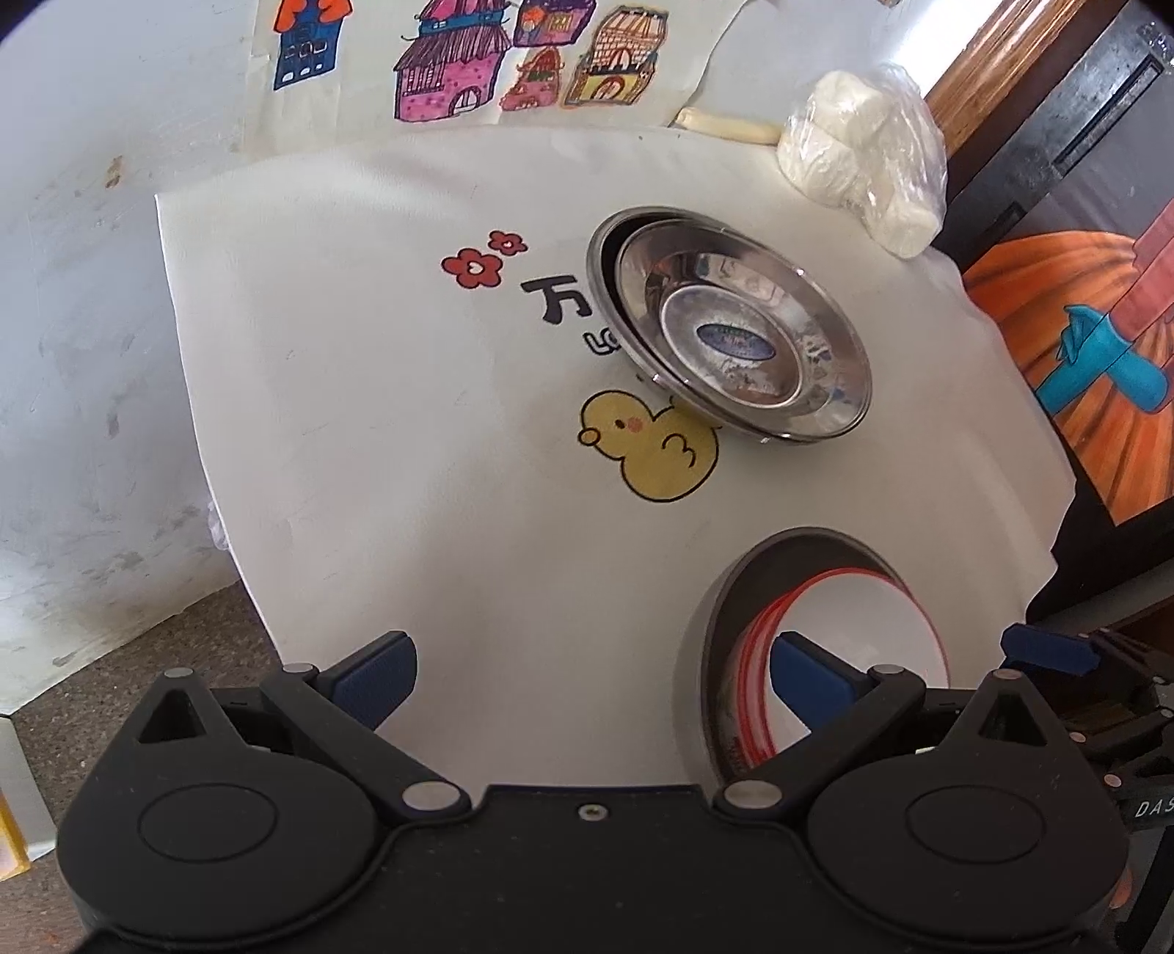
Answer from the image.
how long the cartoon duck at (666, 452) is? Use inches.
Somewhere around 2.6 inches.

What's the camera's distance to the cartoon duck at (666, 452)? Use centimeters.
25.2 centimeters or so.

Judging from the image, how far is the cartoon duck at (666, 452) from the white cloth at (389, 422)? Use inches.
4.9 inches

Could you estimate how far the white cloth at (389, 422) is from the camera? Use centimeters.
Its depth is about 20.8 centimeters.

